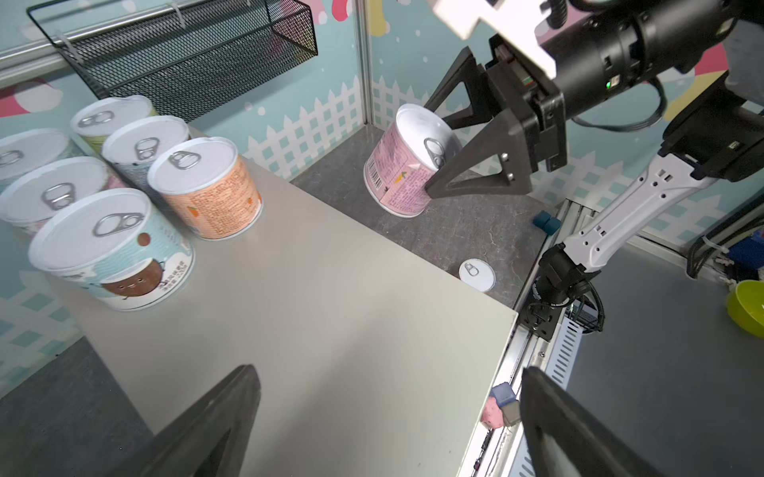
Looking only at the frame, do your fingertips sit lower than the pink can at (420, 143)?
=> Yes.
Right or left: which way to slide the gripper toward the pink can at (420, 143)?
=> My answer: right.
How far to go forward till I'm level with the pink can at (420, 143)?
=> 0.166 meters in the pointing direction.
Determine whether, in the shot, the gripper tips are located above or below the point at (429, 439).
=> In the shot, the gripper tips are above the point at (429, 439).
